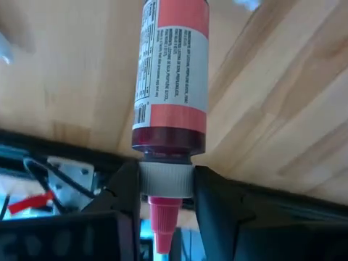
<question>How far is pixel (x=208, y=140) away from the red food coloring bottle at (x=172, y=72)? Tell me briefly.</question>
<answer>Around 17.2 centimeters.</answer>
<question>Which is farther from the spot the photo was taken from, the red food coloring bottle at (x=172, y=72) or pixel (x=52, y=117)? Tell me briefly.</question>
<answer>Farther: pixel (x=52, y=117)</answer>
<question>Looking at this photo, would you say pixel (x=172, y=153) is nearer to the camera than pixel (x=237, y=228)? Reply YES or NO.</question>
<answer>NO</answer>
<question>How far is pixel (x=6, y=105) located from pixel (x=26, y=236)? Tell me briefly.</question>
<answer>Close to 23.1 centimeters.</answer>
<question>Depth estimate for pixel (x=26, y=236), please. Tell me briefly.</question>
<answer>Maybe 3.3 centimeters.</answer>
